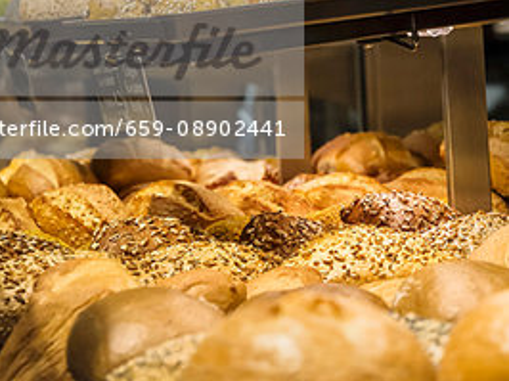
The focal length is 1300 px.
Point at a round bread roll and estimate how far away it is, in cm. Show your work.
Pixel: (131, 330)
Edge pixels: (67, 358), (199, 299)
Span in the image = sqrt((199 - 67)^2 + (358 - 299)^2) = 145 px
Real span ≈ 10.1 cm
Distance from the camera = focal length * real span / span in the image = 1300 * 10.1 / 145 = 90.6 cm
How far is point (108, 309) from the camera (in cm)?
91.4
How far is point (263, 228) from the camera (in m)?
1.298
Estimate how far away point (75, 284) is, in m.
0.988
